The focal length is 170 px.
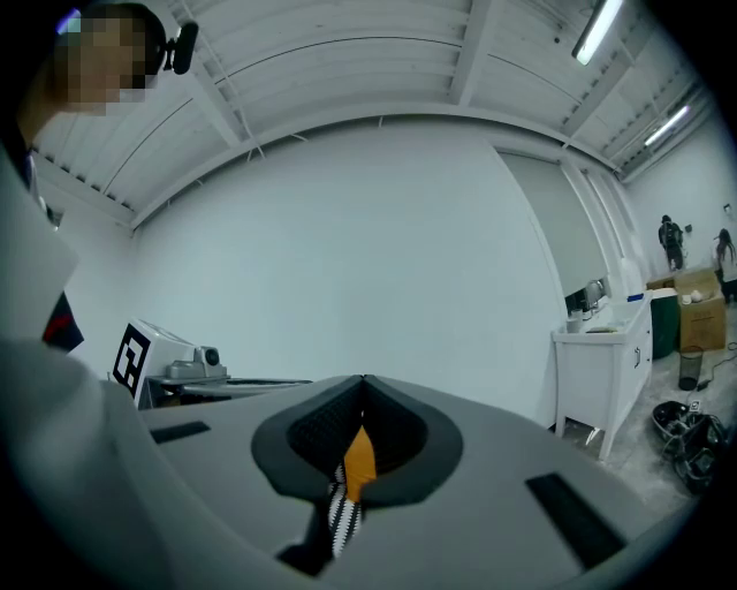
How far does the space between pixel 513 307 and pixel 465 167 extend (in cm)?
104.8

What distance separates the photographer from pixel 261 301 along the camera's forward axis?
0.958 m

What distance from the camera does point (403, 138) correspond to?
1.121 meters

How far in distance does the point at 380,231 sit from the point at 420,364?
2.539ft

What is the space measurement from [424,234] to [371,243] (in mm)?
317

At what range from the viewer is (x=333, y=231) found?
1.004m

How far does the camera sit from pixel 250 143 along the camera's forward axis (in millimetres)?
1029

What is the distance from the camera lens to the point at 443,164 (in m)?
1.056

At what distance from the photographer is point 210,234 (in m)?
1.087

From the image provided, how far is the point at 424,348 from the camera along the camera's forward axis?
855mm

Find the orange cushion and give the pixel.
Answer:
(359,453)

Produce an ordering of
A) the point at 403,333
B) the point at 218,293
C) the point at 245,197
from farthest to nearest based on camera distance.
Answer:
1. the point at 245,197
2. the point at 218,293
3. the point at 403,333

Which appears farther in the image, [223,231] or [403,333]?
[223,231]

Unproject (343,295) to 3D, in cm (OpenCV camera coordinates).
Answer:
(-12.0, 3.1, 93.2)

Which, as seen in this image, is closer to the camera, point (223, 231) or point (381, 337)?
point (381, 337)

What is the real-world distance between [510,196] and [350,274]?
1.323 m

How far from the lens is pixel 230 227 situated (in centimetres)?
107.6

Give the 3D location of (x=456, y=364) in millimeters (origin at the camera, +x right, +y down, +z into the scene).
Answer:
(485, 400, 827)
